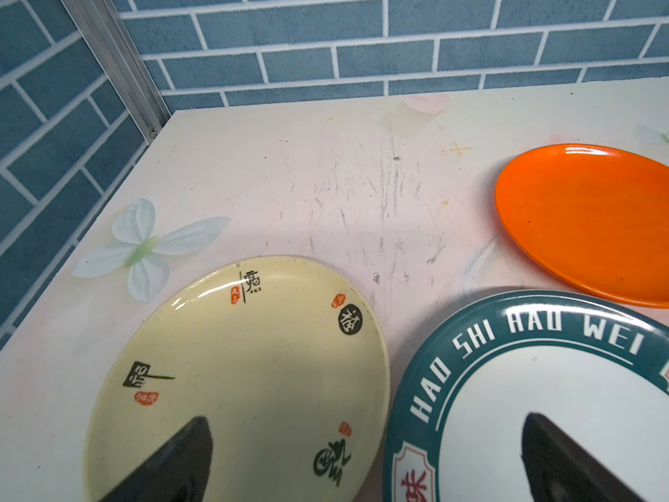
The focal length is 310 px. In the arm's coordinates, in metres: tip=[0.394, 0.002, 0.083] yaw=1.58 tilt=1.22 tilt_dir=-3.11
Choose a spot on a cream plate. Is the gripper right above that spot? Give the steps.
Cream plate: pixel (259, 352)
Where the gripper would land: (373, 463)
Gap right in the image ≈ -0.068 m
Gap up in the image ≈ 0.056 m
Image right, in the arm's axes = (cos(yaw), sin(yaw)) = (cos(1.58), sin(1.58)) = (-0.009, 1.000)
Image up, in the arm's axes = (-sin(yaw), cos(yaw)) = (-1.000, -0.009)
Move = gap right * image right + gap up * image up = -0.068 * (-0.009, 1.000) + 0.056 * (-1.000, -0.009) = (-0.055, -0.069) m
Target = tip + move = (0.394, 0.002) + (-0.055, -0.069) = (0.339, -0.067) m
Distance to move = sqrt((-0.055)^2 + (-0.069)^2) = 0.088 m
Lined up (within 0.02 m)? 0.088 >= 0.02, so no
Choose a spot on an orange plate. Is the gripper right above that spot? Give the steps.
Orange plate: pixel (607, 216)
Where the gripper would land: (373, 463)
Gap right in the image ≈ 0.181 m
Gap up in the image ≈ 0.148 m
Image right, in the arm's axes = (cos(yaw), sin(yaw)) = (cos(1.58), sin(1.58)) = (-0.009, 1.000)
Image up, in the arm's axes = (-sin(yaw), cos(yaw)) = (-1.000, -0.009)
Move = gap right * image right + gap up * image up = 0.181 * (-0.009, 1.000) + 0.148 * (-1.000, -0.009) = (-0.150, 0.180) m
Target = tip + move = (0.394, 0.002) + (-0.150, 0.180) = (0.244, 0.182) m
Distance to move = sqrt((-0.150)^2 + 0.180^2) = 0.234 m
Lined up (within 0.02 m)? 0.234 >= 0.02, so no
